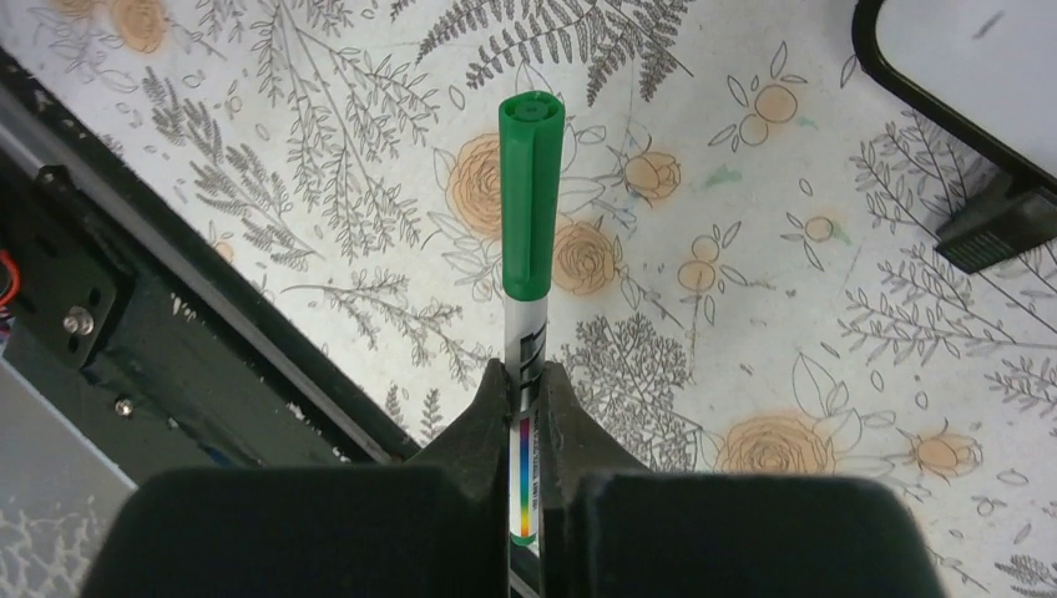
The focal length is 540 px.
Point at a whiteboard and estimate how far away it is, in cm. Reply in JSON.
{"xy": [970, 49], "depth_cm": 12.5}
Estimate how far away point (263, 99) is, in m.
0.221
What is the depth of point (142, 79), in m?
0.235
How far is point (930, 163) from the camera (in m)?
0.164
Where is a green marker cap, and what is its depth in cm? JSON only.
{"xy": [530, 111], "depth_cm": 9.7}
